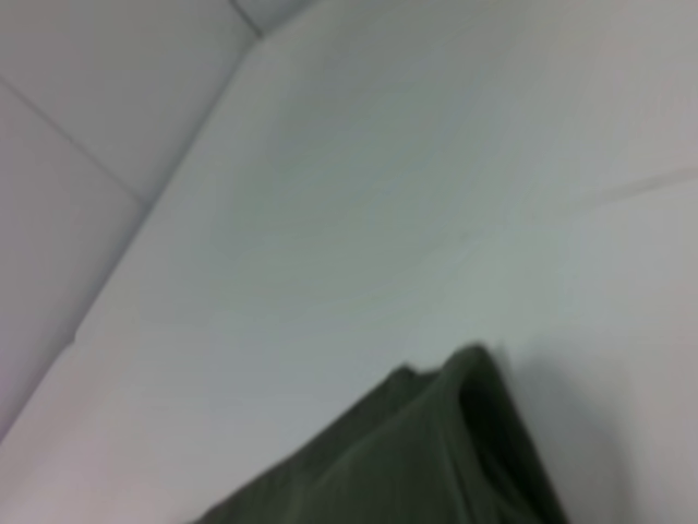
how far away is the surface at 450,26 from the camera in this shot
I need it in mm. 625 millimeters.
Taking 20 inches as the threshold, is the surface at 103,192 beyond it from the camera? Yes.
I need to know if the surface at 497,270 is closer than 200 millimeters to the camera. No.
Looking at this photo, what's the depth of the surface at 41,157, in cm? 86.5 centimeters.
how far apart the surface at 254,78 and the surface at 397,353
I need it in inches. 28.5 inches.
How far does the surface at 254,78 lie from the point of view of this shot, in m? 1.001 meters.
